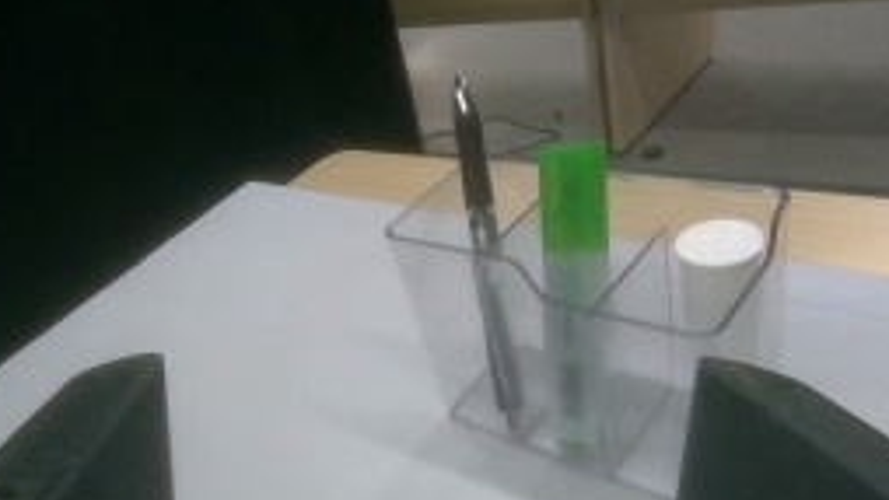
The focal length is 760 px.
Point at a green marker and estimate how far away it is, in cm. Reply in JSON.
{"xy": [575, 162], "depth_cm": 27.5}
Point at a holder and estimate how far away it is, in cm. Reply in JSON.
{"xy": [596, 410], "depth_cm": 27.6}
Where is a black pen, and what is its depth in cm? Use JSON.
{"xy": [467, 120], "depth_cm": 30.6}
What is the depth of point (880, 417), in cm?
28.6
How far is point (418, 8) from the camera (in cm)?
190.5
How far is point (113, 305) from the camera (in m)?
0.54
